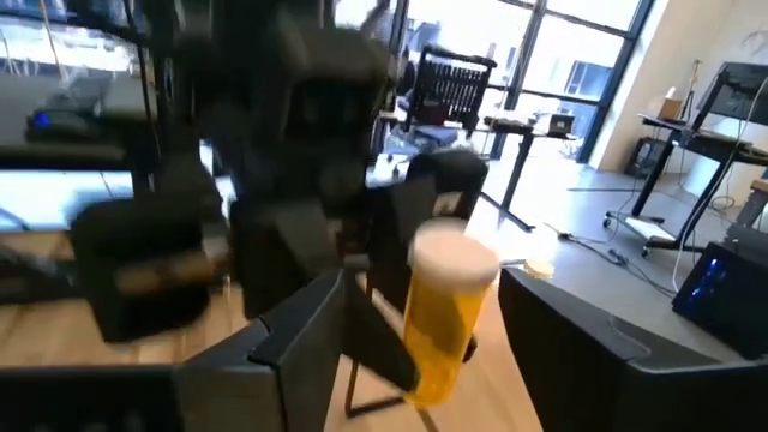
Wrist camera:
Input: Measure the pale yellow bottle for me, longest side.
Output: It's 6 cm long.
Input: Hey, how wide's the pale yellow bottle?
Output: Close to 2 cm.
